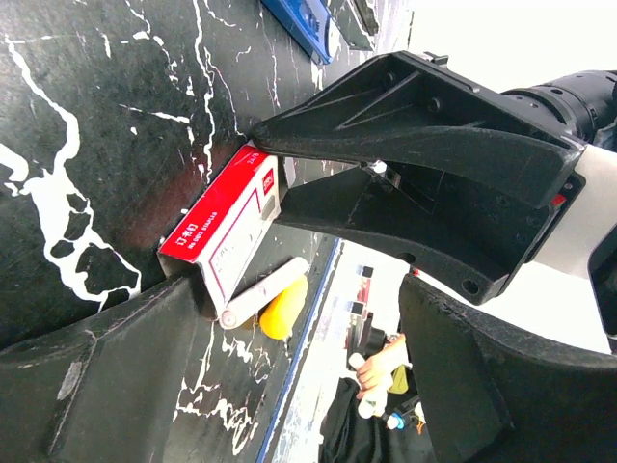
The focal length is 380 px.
Operator: Of the two, point column 248, row 133 and point column 530, row 401, which is closest to the camera? Answer in a sentence.
Robot: In the depth comparison of point column 248, row 133 and point column 530, row 401, the closer one is point column 530, row 401.
Operator: Does point column 66, row 25 lie farther from the camera than point column 387, row 171?
Robot: No.
Operator: For this image, is the camera closer to point column 337, row 411 or not, when compared with point column 135, row 233?
Robot: No.
Operator: Give the depth of point column 465, row 325 relative to the camera. [cm] Answer in a sentence.
Robot: From the lens, point column 465, row 325 is about 9.1 cm away.
